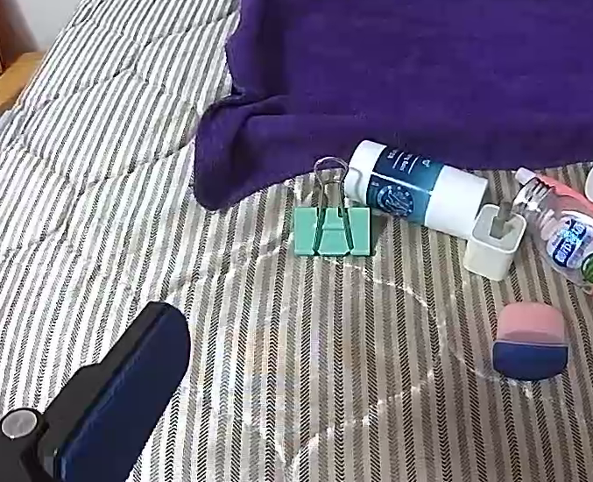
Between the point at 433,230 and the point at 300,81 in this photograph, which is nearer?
the point at 433,230

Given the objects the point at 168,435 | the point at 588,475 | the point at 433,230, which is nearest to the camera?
the point at 588,475

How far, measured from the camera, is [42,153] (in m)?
0.366

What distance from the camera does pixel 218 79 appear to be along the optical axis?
393mm

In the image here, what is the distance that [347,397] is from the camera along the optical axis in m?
0.253

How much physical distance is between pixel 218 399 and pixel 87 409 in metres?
0.185

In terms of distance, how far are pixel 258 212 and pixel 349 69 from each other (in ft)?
0.442

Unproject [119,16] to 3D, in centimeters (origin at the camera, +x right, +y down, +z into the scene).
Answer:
(-17.5, -20.0, 45.7)

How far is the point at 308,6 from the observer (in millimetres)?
423

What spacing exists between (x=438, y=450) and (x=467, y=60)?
284 millimetres

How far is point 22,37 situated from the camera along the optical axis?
0.747 m

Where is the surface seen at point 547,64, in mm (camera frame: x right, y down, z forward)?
(193, -135, 368)

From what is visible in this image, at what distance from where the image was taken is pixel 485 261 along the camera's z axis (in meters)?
0.273

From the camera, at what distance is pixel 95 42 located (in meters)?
0.438

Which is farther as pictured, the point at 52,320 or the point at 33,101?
the point at 33,101

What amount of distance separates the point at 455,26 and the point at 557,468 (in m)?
0.342

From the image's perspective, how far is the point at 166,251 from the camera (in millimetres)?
312

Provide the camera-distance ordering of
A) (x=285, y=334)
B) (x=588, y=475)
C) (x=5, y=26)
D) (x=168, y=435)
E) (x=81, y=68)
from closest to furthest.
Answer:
(x=588, y=475) < (x=168, y=435) < (x=285, y=334) < (x=81, y=68) < (x=5, y=26)

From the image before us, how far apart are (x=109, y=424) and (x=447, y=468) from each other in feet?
0.620

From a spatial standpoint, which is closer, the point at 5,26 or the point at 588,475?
the point at 588,475

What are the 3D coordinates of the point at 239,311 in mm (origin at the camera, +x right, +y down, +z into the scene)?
(-31, 38, 286)

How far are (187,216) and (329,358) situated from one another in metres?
0.124

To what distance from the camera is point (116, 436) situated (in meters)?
0.086
